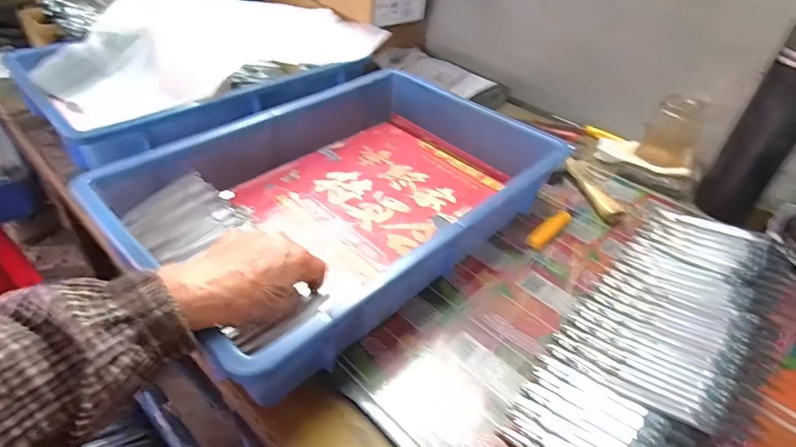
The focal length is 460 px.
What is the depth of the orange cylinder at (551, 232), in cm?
52.0
